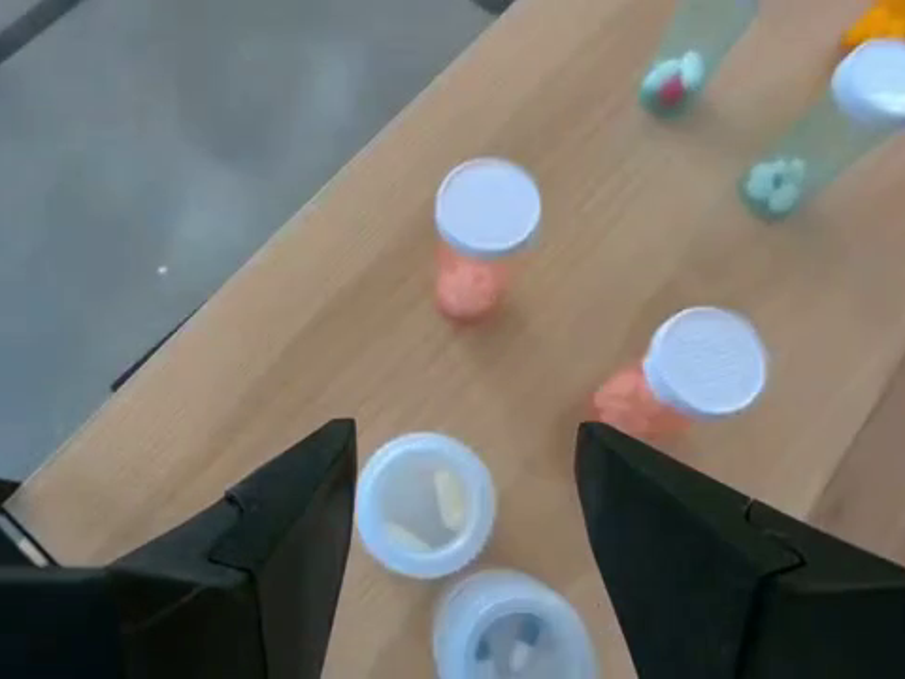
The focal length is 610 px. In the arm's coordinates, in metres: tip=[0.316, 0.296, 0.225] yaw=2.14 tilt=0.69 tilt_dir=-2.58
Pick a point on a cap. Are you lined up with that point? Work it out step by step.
Cap: at (885, 85)
Going straight down, the gripper lands at: (453, 497)
Offset right in the picture ≈ 0.119 m
Offset up in the picture ≈ 0.107 m
Picture right, in the arm's axes = (cos(yaw), sin(yaw)) = (cos(2.14), sin(2.14)) = (-0.539, 0.842)
Picture up, in the arm's axes = (-sin(yaw), cos(yaw)) = (-0.842, -0.539)
Move = offset right × picture right + offset up × picture up = 0.119 × (-0.539, 0.842) + 0.107 × (-0.842, -0.539) = (-0.154, 0.043) m
New position = tip + move = (0.316, 0.296) + (-0.154, 0.043) = (0.162, 0.339) m
Length of the move = √((-0.154)² + 0.043²) = 0.160 m
Lined up (within 0.02 m)? 0.160 ≥ 0.02, so no
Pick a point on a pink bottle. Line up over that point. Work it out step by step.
Pink bottle: at (487, 197)
Going straight down, the gripper lands at: (453, 497)
Offset right in the picture ≈ 0.007 m
Offset up in the picture ≈ 0.068 m
Picture right, in the arm's axes = (cos(yaw), sin(yaw)) = (cos(2.14), sin(2.14)) = (-0.539, 0.842)
Picture up, in the arm's axes = (-sin(yaw), cos(yaw)) = (-0.842, -0.539)
Move = offset right × picture right + offset up × picture up = 0.007 × (-0.539, 0.842) + 0.068 × (-0.842, -0.539) = (-0.061, -0.031) m
New position = tip + move = (0.316, 0.296) + (-0.061, -0.031) = (0.255, 0.265) m
Length of the move = √((-0.061)² + (-0.031)²) = 0.068 m
Lined up before the move (within 0.02 m)? 0.068 ≥ 0.02, so no
